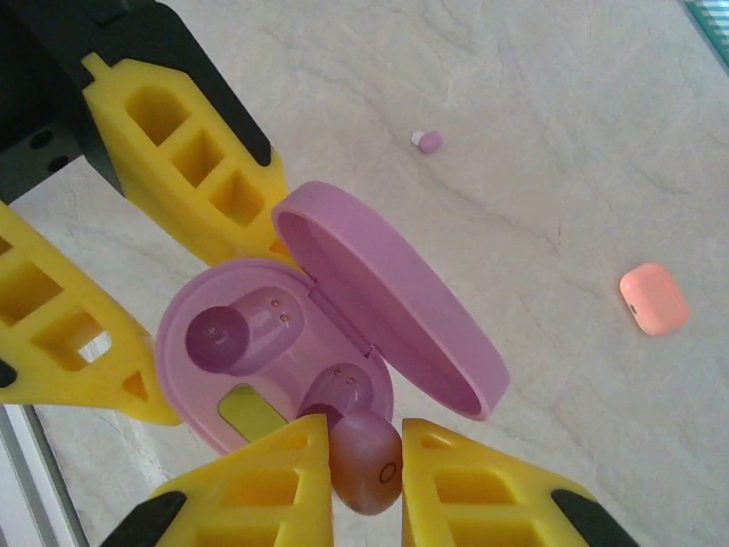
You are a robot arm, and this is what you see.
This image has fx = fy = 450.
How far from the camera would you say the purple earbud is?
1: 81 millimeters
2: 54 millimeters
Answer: 1: 81 millimeters
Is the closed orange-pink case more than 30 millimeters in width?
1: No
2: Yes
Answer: 2: Yes
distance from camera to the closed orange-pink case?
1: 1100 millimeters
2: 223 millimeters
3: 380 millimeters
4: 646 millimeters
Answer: 3: 380 millimeters
